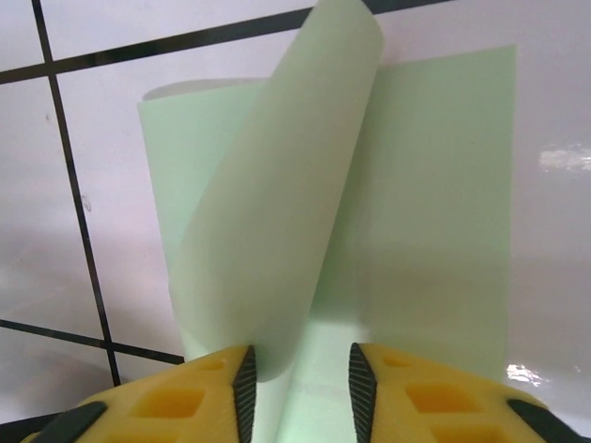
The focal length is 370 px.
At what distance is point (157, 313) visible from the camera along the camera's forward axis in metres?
0.127

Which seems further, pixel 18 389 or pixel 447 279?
pixel 18 389

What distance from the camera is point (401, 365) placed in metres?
0.076

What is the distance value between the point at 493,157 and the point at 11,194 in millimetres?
164

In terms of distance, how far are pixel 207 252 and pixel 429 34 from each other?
0.242 feet

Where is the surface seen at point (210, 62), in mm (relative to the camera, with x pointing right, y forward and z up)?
(-22, 97, 42)

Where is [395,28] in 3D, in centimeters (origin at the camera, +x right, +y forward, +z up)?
(2.1, 8.0, 4.1)

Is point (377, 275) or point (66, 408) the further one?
point (66, 408)

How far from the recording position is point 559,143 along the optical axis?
74 millimetres

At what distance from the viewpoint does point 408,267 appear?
9.1 cm

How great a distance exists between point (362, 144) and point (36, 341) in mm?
163

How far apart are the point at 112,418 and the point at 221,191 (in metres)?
0.056

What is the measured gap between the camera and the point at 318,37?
82 millimetres

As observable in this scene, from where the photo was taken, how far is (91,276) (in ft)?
0.445

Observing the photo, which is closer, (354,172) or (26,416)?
(354,172)

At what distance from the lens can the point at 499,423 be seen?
0.056 m

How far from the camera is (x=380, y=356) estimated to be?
8.0cm

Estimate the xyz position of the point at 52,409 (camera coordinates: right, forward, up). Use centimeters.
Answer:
(-11.2, 16.8, -8.7)

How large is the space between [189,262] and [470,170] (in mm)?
76

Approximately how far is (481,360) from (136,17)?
0.420 ft

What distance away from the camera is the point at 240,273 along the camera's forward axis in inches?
3.74
